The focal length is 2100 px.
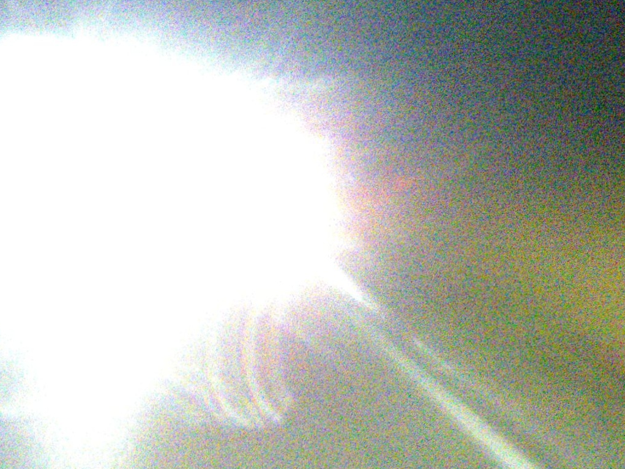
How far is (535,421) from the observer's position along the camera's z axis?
12.8 metres

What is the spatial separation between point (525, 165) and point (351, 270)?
33.8 ft

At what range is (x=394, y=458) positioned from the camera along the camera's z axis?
11.3 m

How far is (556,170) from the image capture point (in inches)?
1330

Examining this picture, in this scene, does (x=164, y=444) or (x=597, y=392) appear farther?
(x=597, y=392)

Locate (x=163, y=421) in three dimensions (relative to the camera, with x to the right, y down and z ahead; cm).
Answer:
(-89, 111, 1250)

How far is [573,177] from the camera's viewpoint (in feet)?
104

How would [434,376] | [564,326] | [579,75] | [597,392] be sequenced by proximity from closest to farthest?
[597,392], [434,376], [564,326], [579,75]

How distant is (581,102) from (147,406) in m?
24.8

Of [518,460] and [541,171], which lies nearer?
[518,460]

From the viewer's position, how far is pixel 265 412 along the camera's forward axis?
13.0 metres

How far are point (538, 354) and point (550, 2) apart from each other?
2714 cm

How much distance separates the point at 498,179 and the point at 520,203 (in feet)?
20.5

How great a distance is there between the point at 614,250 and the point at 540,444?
997 centimetres

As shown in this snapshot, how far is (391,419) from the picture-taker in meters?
13.0

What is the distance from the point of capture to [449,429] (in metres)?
12.2

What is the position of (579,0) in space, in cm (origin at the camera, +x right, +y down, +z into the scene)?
(488, -424, 3849)

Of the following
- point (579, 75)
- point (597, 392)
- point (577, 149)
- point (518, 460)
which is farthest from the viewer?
point (579, 75)

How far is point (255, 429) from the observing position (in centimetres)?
1202

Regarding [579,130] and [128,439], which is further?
[579,130]

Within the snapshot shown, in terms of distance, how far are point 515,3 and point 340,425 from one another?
120 ft

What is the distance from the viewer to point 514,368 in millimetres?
14913

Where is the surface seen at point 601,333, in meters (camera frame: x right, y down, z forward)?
(2.41, 0.82, 17.60)
